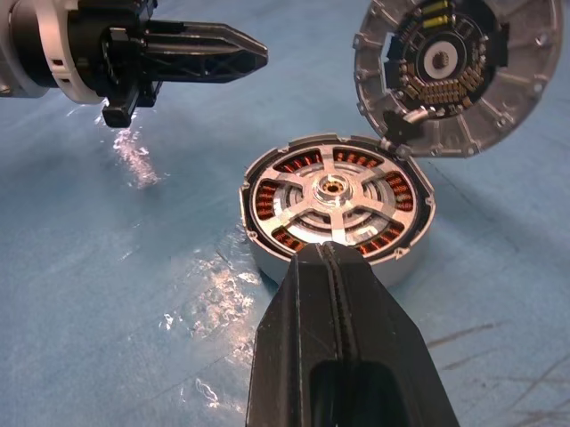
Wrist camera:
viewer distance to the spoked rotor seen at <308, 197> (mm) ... 178
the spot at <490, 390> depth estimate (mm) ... 138
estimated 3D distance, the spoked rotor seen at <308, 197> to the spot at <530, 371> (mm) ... 119
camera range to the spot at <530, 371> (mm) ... 141
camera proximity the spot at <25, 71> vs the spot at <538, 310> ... spot at <538, 310>
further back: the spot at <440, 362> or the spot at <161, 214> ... spot at <161, 214>
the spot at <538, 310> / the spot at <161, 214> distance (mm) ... 206
